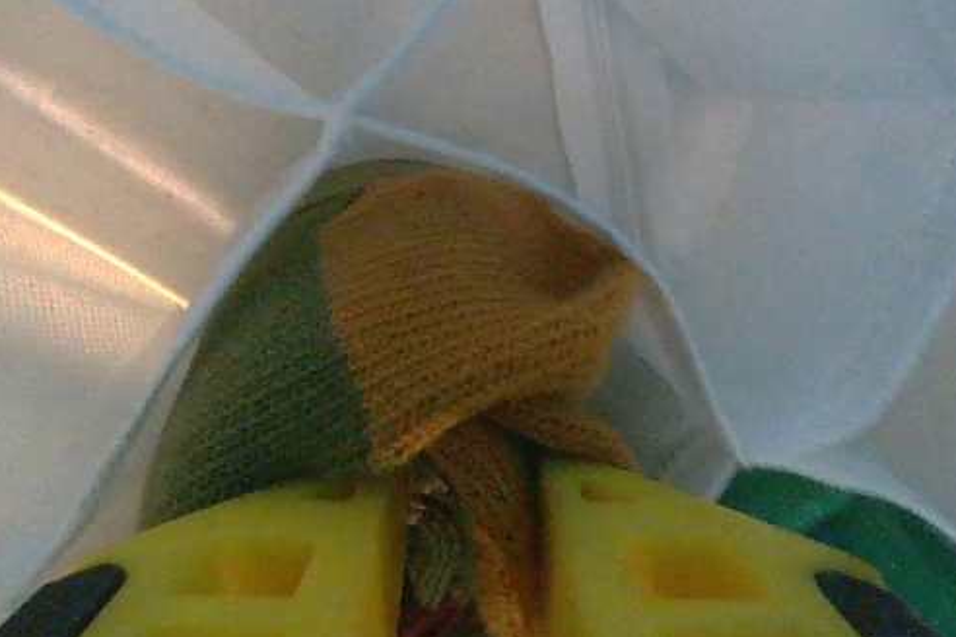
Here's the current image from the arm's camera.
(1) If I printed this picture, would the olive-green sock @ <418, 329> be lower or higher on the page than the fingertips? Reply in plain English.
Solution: In the picture, the olive-green sock @ <418, 329> appears higher than the fingertips.
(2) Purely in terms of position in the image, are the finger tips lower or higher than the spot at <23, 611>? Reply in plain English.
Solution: In the image, the finger tips appear higher than the spot at <23, 611>.
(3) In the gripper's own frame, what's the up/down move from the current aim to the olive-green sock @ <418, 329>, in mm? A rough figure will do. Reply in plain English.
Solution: From the hand camera's perspective, the olive-green sock @ <418, 329> is offset from the gripper centerline by 23 millimetres up.
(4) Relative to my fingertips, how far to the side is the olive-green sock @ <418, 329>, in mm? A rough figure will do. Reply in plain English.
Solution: The off-center distance of the olive-green sock @ <418, 329> from the gripper centerline is 6 millimetres left.
